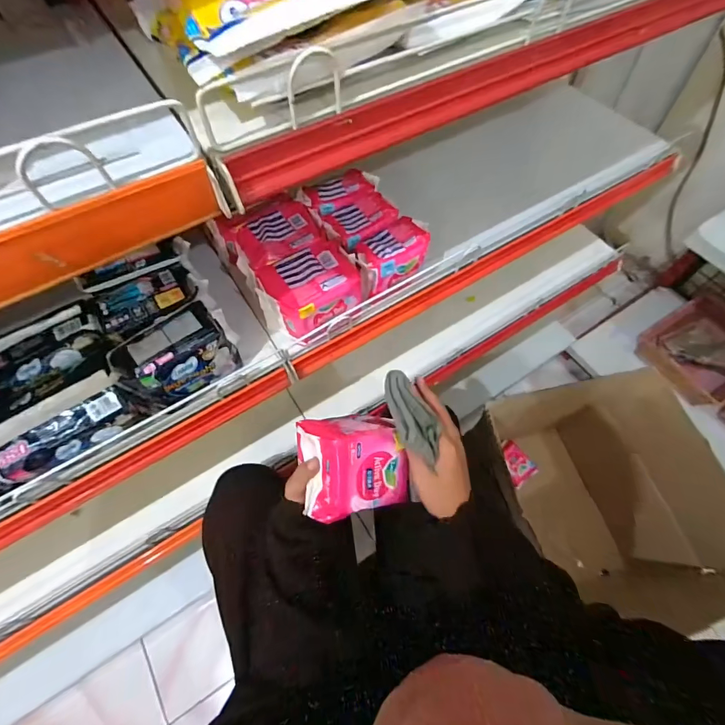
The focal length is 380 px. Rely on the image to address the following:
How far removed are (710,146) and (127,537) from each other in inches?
70.58

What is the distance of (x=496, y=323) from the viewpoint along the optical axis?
815 millimetres

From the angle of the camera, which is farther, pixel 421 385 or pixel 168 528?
pixel 168 528

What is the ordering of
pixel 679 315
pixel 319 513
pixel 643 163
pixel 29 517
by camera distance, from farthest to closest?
pixel 679 315 → pixel 643 163 → pixel 29 517 → pixel 319 513

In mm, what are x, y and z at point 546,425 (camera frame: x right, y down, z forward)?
(538, 183, 1109)

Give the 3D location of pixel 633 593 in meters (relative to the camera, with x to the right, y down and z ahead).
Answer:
(0.689, 0.588, 0.967)

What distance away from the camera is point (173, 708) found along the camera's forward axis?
0.87m

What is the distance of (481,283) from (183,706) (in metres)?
1.20

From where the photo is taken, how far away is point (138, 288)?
0.47 m

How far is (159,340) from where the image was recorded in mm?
435

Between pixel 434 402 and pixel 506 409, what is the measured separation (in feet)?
1.25

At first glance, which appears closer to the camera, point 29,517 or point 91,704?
point 29,517

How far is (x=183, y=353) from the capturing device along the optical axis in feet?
1.41

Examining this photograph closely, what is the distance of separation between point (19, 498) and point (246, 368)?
280 millimetres

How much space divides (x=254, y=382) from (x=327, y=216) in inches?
9.99

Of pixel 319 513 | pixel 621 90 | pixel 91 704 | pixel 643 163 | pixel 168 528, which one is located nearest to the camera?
pixel 319 513

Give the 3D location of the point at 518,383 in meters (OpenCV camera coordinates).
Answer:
(0.511, 0.068, 1.245)

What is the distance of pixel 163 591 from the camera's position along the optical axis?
953mm

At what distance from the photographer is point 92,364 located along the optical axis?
0.43m

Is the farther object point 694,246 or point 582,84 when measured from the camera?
point 582,84

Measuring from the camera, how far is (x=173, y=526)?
64.3 centimetres

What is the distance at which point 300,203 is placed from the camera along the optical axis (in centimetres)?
54.5

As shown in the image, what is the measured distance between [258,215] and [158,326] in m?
0.20
